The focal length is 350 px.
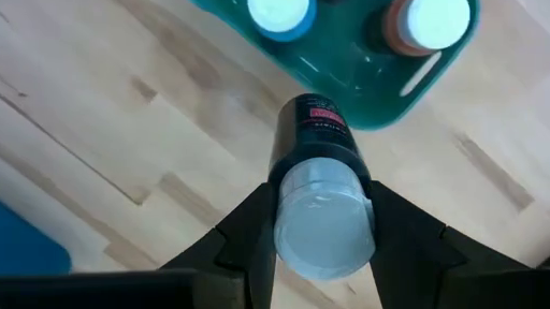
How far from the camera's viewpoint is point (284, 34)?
0.531ft

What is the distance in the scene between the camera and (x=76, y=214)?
306 millimetres

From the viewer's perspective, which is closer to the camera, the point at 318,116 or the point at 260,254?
the point at 260,254

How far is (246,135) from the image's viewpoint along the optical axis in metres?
0.273

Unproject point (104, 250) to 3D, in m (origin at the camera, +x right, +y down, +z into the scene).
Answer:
(-0.147, 0.083, 0.313)

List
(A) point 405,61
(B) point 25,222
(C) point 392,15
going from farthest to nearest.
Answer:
(B) point 25,222 → (A) point 405,61 → (C) point 392,15

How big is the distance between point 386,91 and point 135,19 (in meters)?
0.187

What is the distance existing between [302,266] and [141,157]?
0.227 meters

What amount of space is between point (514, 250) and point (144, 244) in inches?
12.15

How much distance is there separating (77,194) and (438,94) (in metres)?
0.300

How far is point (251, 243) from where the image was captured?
6.9 cm

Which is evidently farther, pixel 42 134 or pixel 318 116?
pixel 42 134

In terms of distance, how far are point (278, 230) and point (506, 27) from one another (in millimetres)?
242

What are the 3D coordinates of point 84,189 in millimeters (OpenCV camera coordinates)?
(-158, 29, 299)

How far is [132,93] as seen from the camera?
27.3 cm

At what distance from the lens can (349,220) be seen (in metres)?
0.087

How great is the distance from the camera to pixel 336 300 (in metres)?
0.304

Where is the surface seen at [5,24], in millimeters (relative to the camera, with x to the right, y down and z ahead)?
(-202, -98, 268)

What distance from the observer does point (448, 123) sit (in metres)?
0.255

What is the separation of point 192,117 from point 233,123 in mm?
32

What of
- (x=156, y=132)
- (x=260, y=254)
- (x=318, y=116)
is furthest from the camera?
(x=156, y=132)

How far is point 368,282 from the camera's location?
0.297 meters

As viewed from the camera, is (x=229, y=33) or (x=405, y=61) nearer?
(x=405, y=61)
